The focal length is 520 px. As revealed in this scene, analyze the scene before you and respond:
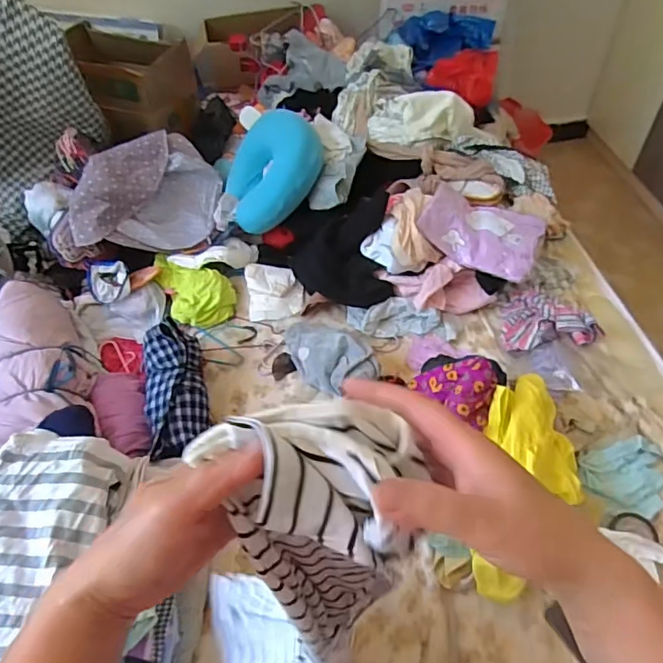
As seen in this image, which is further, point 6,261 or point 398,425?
point 6,261

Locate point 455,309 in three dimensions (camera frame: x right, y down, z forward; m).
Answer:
(0.265, -0.047, 1.118)

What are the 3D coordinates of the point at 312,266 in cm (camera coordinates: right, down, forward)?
(-4.0, -13.8, 111.0)

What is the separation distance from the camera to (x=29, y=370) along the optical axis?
0.901m

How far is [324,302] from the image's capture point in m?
1.153

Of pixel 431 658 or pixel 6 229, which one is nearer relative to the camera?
pixel 431 658

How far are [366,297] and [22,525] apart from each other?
0.721 m

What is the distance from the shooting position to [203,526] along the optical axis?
28.1 centimetres

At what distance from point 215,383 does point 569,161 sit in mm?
1955

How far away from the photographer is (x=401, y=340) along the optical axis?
1079 mm

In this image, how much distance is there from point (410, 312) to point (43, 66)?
0.947 m

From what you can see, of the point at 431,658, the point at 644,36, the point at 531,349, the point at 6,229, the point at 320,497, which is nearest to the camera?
the point at 320,497

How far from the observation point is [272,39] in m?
1.496

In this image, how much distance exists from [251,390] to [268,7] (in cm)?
120.8

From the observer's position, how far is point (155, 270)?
116.3 cm

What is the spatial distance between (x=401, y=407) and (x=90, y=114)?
1.255 meters

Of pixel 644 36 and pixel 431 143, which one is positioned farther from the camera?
pixel 644 36

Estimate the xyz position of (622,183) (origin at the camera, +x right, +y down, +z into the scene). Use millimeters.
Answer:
(1154, -589, 2095)

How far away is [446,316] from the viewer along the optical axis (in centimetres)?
108.8

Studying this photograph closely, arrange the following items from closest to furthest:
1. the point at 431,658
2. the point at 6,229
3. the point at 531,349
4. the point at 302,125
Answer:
the point at 431,658, the point at 531,349, the point at 302,125, the point at 6,229

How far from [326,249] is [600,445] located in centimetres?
62.4

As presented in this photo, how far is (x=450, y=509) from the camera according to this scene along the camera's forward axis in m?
0.261

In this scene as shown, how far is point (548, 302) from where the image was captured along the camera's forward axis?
41.41 inches
